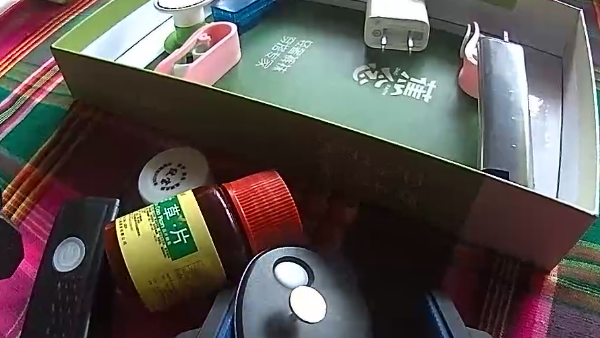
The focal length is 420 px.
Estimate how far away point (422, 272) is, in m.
0.133
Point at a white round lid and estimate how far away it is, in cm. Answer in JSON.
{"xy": [174, 174], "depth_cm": 13.7}
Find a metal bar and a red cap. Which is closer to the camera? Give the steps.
Metal bar: pixel (507, 106), depth ~ 14.9 cm
Red cap: pixel (264, 210), depth ~ 11.7 cm
Compare the depths: 11.7 < 14.9
Closer to the camera: red cap
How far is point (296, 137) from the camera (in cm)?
13.6
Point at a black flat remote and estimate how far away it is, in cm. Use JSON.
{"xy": [63, 292], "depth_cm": 10.5}
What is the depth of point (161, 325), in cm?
12.2
